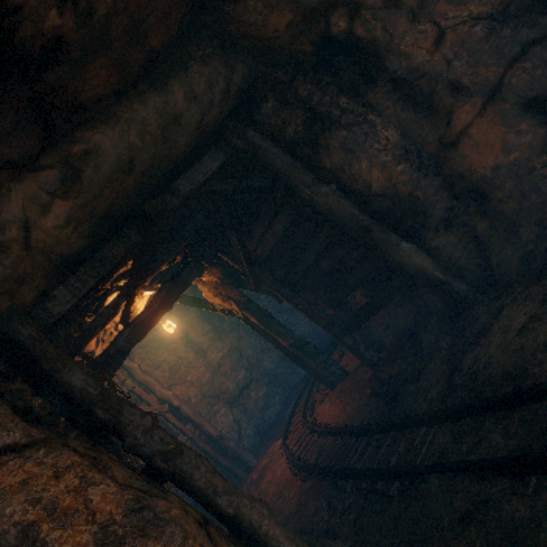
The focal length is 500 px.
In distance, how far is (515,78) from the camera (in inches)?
250

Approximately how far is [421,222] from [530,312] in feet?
7.41

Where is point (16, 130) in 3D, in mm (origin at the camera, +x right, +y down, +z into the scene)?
(-2279, -1268, 4176)

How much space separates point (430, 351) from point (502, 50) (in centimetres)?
418

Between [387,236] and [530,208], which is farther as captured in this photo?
[387,236]

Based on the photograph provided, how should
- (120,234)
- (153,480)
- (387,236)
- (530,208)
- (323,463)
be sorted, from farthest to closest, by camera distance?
(323,463) → (387,236) → (530,208) → (120,234) → (153,480)

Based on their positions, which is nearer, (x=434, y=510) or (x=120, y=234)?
(x=434, y=510)

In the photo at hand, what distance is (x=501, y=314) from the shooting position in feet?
20.2

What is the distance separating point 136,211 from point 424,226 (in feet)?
13.3

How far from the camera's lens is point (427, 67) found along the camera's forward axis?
22.2 ft

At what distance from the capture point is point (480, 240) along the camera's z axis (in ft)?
23.3

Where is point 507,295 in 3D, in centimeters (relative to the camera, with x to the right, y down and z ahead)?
(286, 27, 656)

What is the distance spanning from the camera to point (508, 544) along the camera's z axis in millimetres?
3648

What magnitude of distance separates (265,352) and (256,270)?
721 centimetres

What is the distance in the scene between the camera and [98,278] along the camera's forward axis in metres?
5.69

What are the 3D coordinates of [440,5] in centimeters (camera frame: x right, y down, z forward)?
(213, -350, 676)

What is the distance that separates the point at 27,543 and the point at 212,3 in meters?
5.88

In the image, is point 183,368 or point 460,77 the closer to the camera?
point 460,77

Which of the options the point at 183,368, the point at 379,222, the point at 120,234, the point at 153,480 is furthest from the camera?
the point at 183,368

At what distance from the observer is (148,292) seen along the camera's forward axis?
9935 millimetres

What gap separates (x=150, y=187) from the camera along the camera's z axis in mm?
6438

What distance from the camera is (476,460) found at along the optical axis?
176 inches

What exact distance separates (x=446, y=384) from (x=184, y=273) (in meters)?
4.72
